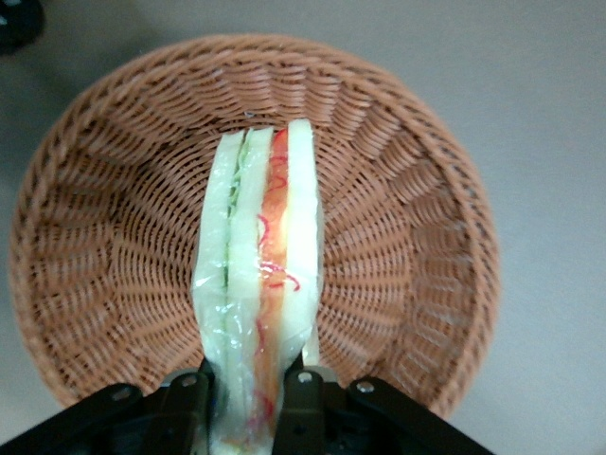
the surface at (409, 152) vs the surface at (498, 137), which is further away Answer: the surface at (498, 137)
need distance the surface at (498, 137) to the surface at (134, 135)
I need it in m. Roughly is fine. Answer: 0.24m
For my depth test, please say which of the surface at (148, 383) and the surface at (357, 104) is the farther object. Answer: the surface at (148, 383)
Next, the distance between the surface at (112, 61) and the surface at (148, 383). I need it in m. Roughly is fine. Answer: 0.23m
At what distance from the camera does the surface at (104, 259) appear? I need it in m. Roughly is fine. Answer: 0.26m
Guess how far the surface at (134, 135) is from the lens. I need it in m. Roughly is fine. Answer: 0.23m
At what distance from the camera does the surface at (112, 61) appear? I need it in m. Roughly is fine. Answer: 0.25m
